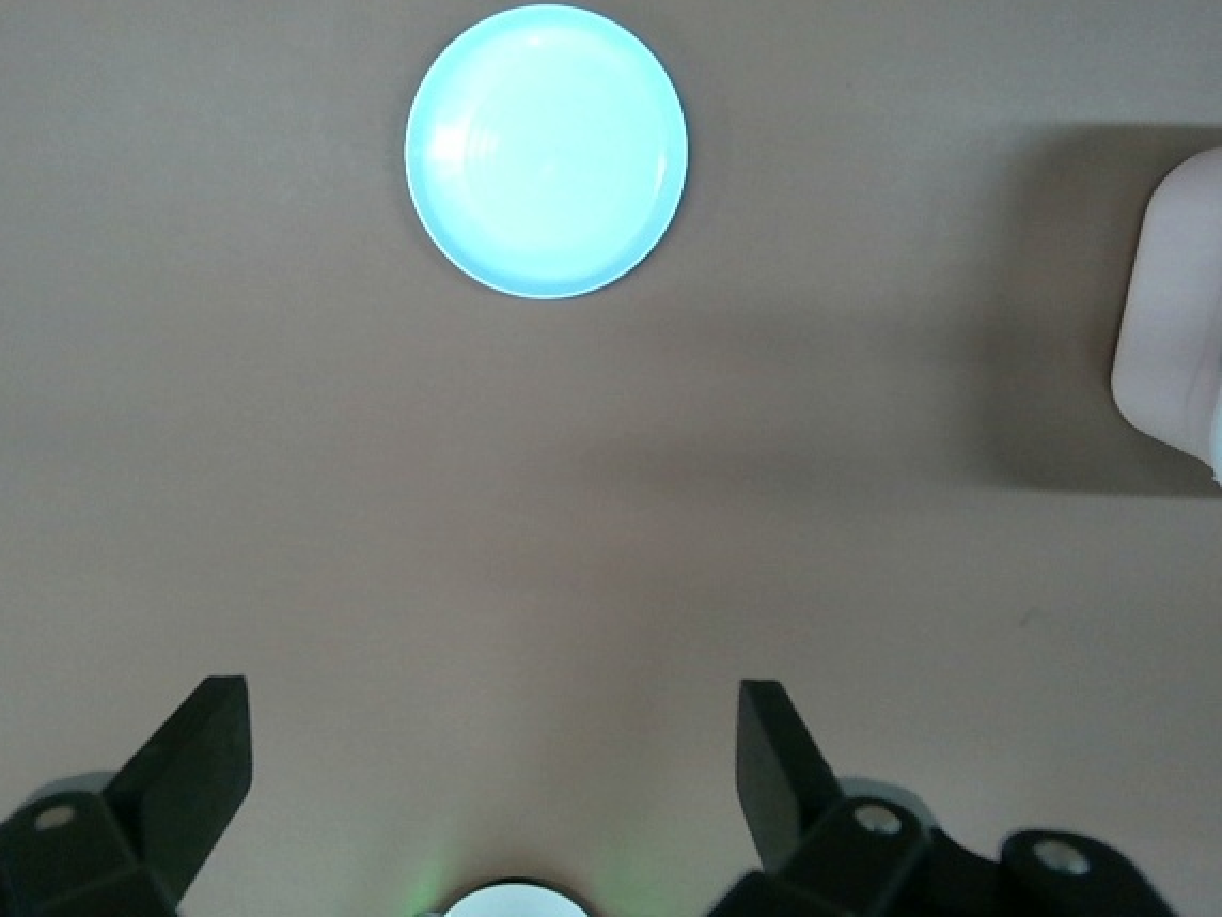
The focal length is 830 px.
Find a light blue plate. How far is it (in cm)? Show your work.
Pixel: (545, 131)
Endpoints: (546, 5), (546, 298)
Apparent size = 298 - 5 = 293 px
Real size ≈ 18.6 cm
Distance from the camera = focal length · real size / apparent size = 830 · 18.6 / 293 = 52.7 cm
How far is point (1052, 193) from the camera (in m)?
0.560
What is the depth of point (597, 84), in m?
0.541
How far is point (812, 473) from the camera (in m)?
0.610
